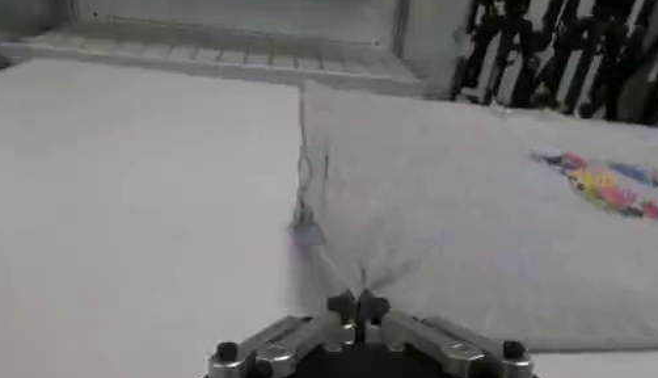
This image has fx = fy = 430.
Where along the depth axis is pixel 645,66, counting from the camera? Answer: Close to 136.4 centimeters.
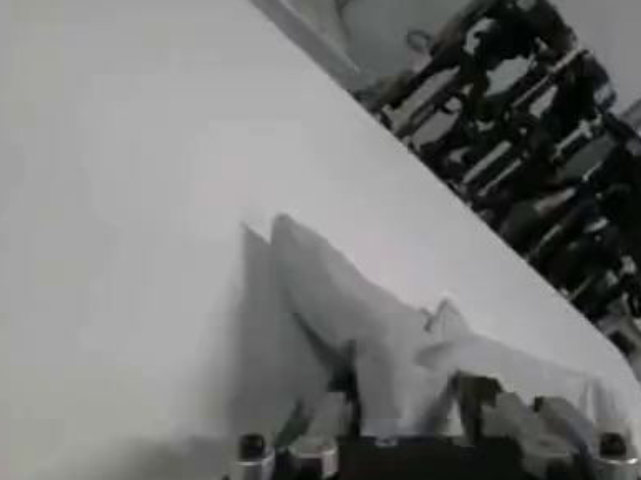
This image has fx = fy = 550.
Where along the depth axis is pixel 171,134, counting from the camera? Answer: Close to 27.7 centimeters.
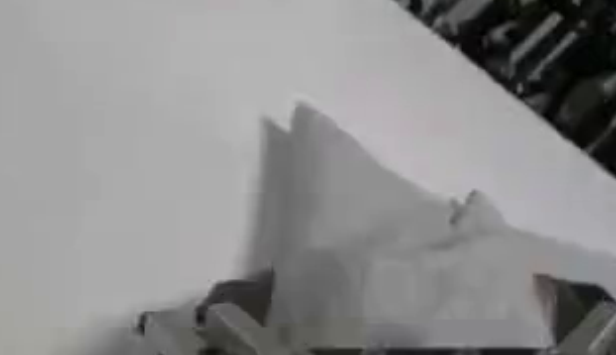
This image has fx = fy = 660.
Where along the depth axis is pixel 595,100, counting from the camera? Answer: Close to 155.2 centimeters.
